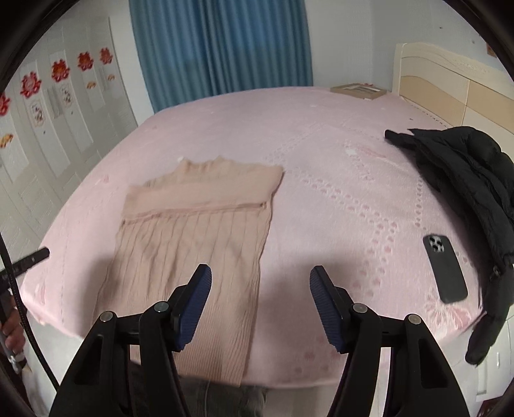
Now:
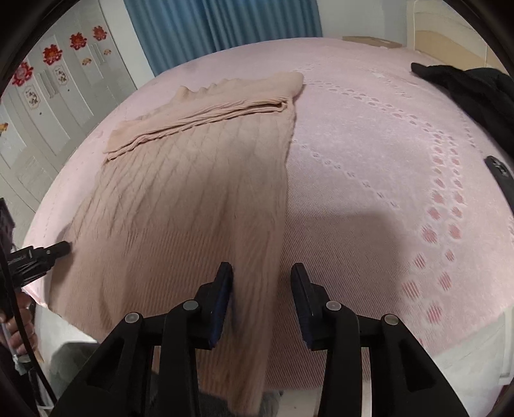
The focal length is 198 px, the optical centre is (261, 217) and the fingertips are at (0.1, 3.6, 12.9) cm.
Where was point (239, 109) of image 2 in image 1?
[231, 207]
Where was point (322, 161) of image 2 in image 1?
[283, 261]
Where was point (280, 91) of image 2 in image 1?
[262, 192]
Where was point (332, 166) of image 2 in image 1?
[288, 265]
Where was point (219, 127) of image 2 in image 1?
[218, 220]
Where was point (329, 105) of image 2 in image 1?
[298, 203]
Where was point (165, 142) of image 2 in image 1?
[176, 223]
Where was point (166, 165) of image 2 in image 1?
[181, 248]
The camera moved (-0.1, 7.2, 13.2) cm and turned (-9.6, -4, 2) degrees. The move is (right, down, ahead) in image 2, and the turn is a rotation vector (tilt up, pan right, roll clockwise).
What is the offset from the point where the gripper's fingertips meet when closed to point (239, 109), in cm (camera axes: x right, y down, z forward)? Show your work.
Same point in image 1: (231, 207)
Lens distortion: too large to triangulate
Depth by eye ≈ 26.1 cm
Right of the camera ≈ -3.3 cm
Down from the camera ≈ -16.0 cm
Offset = (right, down, depth) − fingertips = (-3.3, -16.0, 26.1) − (0.1, 3.6, 12.9) = (-3.4, -19.6, 13.2) cm
Between the fingers? no
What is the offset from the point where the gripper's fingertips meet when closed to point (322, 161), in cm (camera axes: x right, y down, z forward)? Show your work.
Same point in image 1: (283, 261)
Lens distortion: too large to triangulate
Depth by eye ≈ 18.3 cm
Right of the camera ≈ 6.0 cm
Down from the camera ≈ -5.5 cm
Offset = (right, down, depth) − fingertips = (6.0, -5.5, 18.3) − (0.1, 3.6, 12.9) = (5.9, -9.1, 5.4) cm
Between the fingers? no
